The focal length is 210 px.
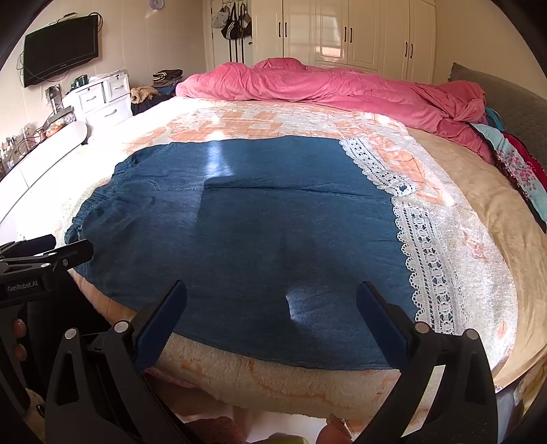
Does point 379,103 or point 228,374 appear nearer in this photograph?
point 228,374

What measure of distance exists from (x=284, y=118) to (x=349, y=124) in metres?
0.185

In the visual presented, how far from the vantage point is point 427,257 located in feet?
0.598

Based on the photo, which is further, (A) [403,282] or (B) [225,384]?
(A) [403,282]

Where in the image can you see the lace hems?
[421, 246]

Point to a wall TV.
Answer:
[62, 48]

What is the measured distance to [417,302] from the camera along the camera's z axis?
14.7 cm

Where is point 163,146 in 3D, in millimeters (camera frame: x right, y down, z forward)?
(-201, -148, 335)

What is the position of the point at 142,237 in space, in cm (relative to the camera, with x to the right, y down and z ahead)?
(-14.0, 1.3, 19.8)

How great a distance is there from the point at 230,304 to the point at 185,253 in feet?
0.224

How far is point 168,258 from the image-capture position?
0.180 meters

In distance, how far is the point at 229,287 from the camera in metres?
0.161

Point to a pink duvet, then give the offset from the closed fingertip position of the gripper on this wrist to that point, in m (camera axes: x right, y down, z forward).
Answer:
(325,85), offset (0.211, -0.589, 0.551)

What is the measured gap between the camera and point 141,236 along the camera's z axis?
0.649 ft

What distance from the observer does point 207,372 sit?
133mm

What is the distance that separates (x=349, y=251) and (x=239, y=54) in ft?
11.599

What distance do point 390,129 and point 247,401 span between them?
71.0 centimetres

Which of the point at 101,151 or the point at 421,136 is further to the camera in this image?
the point at 421,136

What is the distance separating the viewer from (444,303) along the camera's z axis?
14.0cm

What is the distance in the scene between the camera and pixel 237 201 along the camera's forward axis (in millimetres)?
226

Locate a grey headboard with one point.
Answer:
(513, 102)
